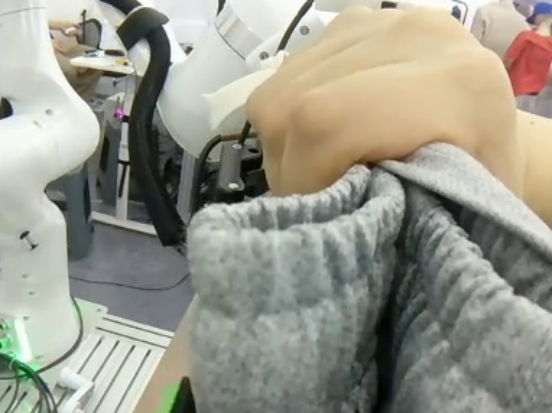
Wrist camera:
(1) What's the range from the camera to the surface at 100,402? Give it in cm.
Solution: Close to 72.0 centimeters.
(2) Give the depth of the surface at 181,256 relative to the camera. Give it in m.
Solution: Close to 2.469 meters.
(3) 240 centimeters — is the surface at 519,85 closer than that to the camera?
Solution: nope
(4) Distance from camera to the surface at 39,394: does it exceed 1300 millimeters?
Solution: nope
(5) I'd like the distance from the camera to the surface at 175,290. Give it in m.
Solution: It's roughly 2.212 meters from the lens.
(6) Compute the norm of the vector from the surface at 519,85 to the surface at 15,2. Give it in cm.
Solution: Looks like 360.1 centimeters.
